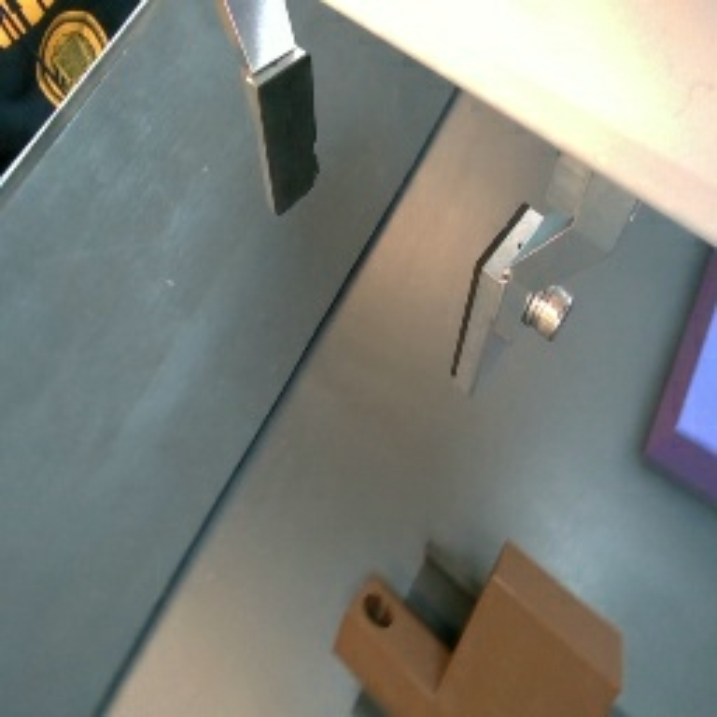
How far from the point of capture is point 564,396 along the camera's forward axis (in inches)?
12.44

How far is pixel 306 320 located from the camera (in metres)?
0.355

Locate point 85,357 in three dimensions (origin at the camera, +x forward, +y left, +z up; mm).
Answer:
(297, 181, 0)

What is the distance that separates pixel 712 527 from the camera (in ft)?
0.900

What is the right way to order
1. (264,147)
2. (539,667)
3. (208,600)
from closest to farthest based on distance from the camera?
(264,147) < (539,667) < (208,600)

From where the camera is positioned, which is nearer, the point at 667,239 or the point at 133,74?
the point at 133,74

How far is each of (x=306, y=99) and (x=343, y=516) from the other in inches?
9.09

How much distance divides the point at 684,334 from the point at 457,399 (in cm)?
16.2

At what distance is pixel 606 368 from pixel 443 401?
0.388ft

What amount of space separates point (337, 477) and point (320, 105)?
0.728ft

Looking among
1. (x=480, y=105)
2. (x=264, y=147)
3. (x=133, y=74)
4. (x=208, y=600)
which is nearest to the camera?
(x=264, y=147)

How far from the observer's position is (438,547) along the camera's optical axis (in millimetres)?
302

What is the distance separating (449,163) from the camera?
395mm

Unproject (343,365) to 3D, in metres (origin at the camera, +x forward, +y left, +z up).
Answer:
(0.355, 0.006, -0.005)

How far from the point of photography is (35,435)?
28.6 centimetres

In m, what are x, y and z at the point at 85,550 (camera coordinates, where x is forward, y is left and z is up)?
(0.299, 0.183, -0.100)

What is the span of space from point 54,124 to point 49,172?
24mm

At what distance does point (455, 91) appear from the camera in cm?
41.9

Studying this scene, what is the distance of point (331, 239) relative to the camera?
360 millimetres

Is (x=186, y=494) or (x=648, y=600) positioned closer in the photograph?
(x=648, y=600)

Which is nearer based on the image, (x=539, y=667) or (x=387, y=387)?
(x=539, y=667)

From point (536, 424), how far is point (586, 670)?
145 millimetres

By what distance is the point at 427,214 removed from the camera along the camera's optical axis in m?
0.383
